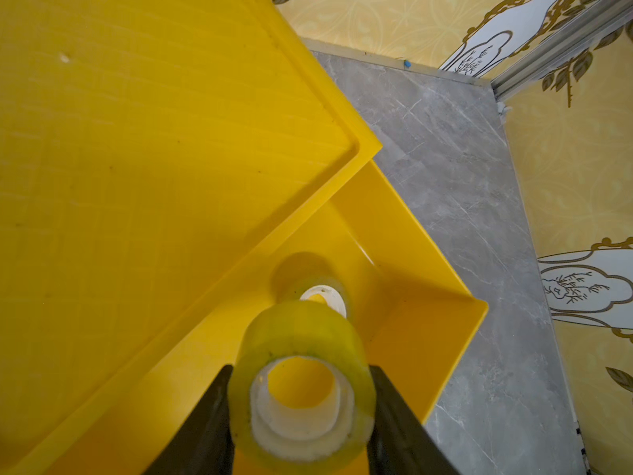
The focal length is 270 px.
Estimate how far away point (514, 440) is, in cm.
40.1
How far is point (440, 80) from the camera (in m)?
0.520
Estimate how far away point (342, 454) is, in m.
0.079
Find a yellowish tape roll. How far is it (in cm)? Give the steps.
Position in the image: (298, 439)
Edges: (228, 387), (373, 387)
Size in the image = 373 - 228 = 145 px
Real size ≈ 4.3 cm
Depth = focal length · real size / size in the image = 270 · 4.3 / 145 = 8.0 cm
